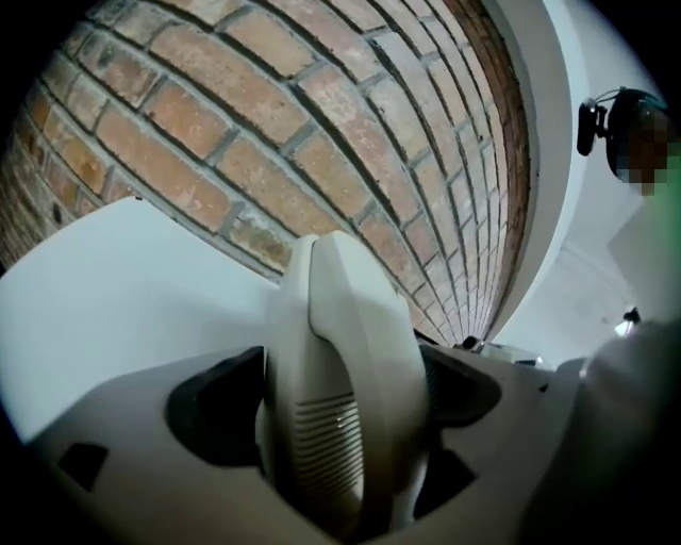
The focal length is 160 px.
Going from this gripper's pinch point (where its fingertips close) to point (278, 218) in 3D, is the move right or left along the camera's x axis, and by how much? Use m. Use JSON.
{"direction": "left", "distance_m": 0.081}

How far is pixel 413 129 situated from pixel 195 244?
302 millimetres

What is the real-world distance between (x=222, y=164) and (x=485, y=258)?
2.147 feet

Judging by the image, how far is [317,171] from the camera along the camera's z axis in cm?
16.0

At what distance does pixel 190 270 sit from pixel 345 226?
0.19m

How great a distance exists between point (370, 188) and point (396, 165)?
4.8 centimetres

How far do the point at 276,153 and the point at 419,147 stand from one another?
185 mm

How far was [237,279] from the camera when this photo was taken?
0.578ft

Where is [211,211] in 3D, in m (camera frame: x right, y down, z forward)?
(-0.142, -0.065, 0.141)

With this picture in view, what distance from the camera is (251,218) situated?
0.16 metres

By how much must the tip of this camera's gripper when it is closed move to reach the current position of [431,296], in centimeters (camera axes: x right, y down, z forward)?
(23.3, 1.5, 28.5)

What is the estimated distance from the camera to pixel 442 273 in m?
0.35

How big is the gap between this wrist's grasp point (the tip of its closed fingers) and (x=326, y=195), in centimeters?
15.9

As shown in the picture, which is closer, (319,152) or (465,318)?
(319,152)

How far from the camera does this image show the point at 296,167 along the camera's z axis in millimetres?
150

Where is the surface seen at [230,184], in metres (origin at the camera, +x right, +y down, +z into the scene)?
(-0.115, -0.090, 0.136)

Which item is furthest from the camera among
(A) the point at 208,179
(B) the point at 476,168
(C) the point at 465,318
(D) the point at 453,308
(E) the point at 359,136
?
(C) the point at 465,318

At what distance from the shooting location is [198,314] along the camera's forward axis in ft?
0.42

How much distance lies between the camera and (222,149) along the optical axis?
0.376 feet

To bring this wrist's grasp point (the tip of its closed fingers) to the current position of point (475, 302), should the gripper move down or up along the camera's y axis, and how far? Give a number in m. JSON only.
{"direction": "down", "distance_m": 0.094}

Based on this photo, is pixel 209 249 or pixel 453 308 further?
pixel 453 308

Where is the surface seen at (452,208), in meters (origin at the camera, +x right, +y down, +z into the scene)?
(0.207, -0.117, 0.253)

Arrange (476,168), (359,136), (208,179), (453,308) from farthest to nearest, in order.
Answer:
(453,308) > (476,168) > (359,136) > (208,179)

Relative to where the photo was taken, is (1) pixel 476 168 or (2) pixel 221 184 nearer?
(2) pixel 221 184

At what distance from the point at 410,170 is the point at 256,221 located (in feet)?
0.69

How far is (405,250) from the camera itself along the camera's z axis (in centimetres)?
26.9

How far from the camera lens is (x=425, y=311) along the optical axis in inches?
16.98
